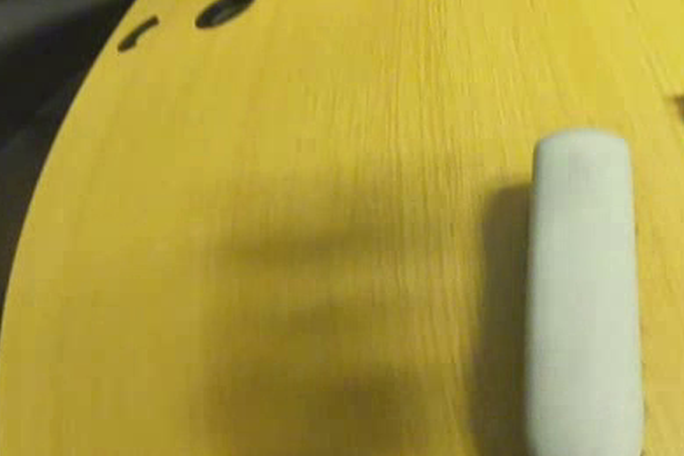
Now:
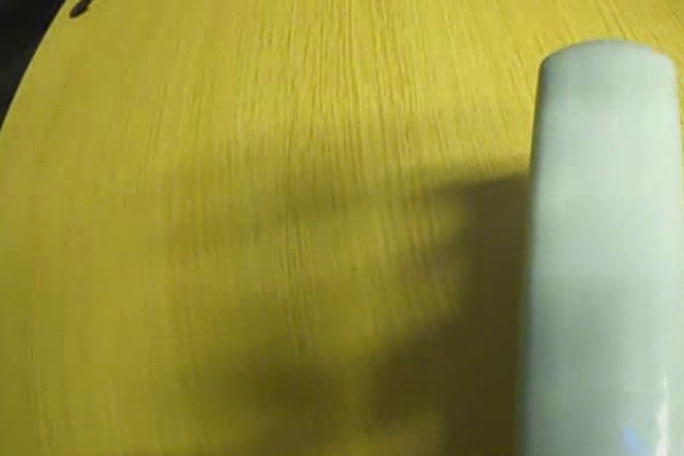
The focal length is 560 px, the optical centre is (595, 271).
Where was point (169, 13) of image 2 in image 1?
[218, 50]
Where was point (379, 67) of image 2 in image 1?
[428, 121]
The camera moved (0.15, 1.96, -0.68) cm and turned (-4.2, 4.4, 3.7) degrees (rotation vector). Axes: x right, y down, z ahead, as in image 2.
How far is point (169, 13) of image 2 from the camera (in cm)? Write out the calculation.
Match in image 1: (218, 50)
Lens distortion: too large to triangulate
Estimated depth ≈ 24.7 cm
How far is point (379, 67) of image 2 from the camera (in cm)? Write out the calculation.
Match in image 1: (428, 121)
Lens distortion: too large to triangulate
Estimated depth ≈ 23.8 cm
